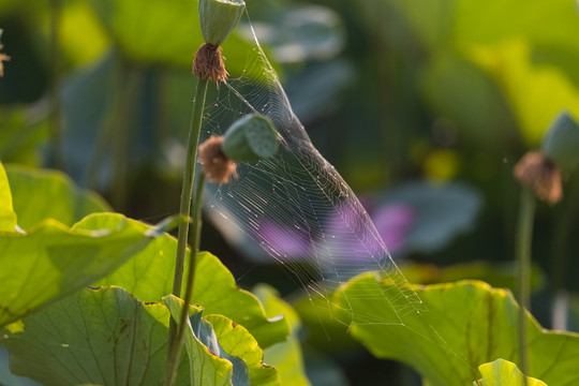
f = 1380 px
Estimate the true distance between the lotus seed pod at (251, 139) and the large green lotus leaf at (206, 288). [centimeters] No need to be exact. 35 centimeters
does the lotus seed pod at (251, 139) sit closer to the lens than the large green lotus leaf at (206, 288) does Yes
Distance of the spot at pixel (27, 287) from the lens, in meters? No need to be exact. 1.64 meters
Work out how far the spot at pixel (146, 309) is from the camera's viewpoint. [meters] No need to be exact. 1.74 meters
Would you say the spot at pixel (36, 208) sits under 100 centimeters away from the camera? No
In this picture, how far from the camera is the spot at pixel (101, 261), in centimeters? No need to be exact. 160 centimeters
